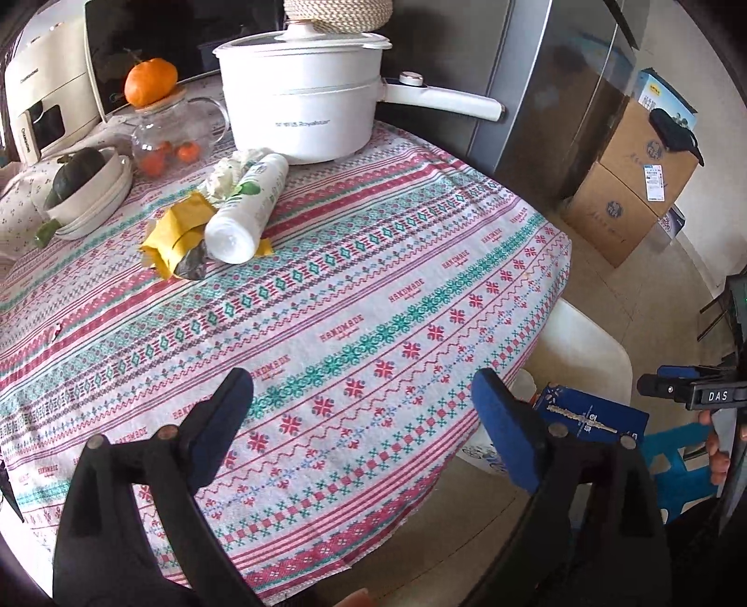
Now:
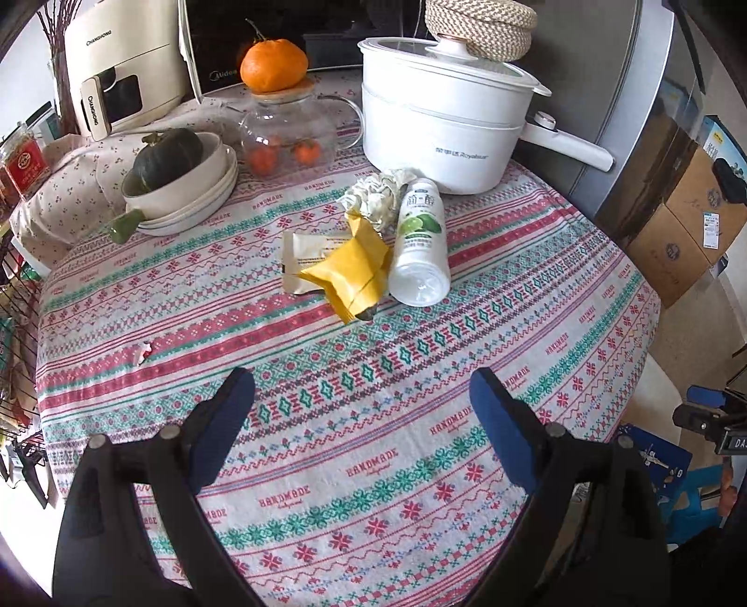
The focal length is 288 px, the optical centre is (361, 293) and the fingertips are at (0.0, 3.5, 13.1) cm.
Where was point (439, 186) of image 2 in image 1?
[288, 158]
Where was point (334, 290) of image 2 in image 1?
[159, 255]
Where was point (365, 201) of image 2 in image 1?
[210, 182]
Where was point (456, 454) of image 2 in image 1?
[269, 403]
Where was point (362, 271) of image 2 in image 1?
[173, 235]
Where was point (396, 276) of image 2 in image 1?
[208, 236]
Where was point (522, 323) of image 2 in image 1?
[360, 272]
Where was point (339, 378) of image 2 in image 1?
[174, 333]
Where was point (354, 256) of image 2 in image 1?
[169, 224]
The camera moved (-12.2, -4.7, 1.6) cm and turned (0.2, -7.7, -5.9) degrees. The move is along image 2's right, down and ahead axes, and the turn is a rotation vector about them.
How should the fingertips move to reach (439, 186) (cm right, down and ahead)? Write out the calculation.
In image 1: (288, 158)
Lens distortion: too large to triangulate
Depth ≈ 32.2 cm
Right of the camera ≈ 9.4 cm
Down from the camera ≈ -13.0 cm
From the fingertips = (right, down, depth) - fingertips = (9.4, -13.0, 32.2) - (0.0, 3.5, 13.1) = (9.4, -16.5, 19.1) cm
Would the fingertips close on that exact spot? no
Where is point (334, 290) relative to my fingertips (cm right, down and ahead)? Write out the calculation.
In image 1: (159, 255)
Lens distortion: too large to triangulate
Depth ≈ 20.9 cm
Right of the camera = (x - centre x) × depth / focal length = (334 - 361) × 20.9 / 288 = -2.0 cm
Down from the camera = (y - centre y) × depth / focal length = (290 - 293) × 20.9 / 288 = -0.2 cm
From the fingertips = (right, down, depth) - fingertips = (-2.0, -0.2, 20.9) - (0.0, 3.5, 13.1) = (-2.0, -3.7, 7.8) cm
Would the fingertips close on that exact spot? no
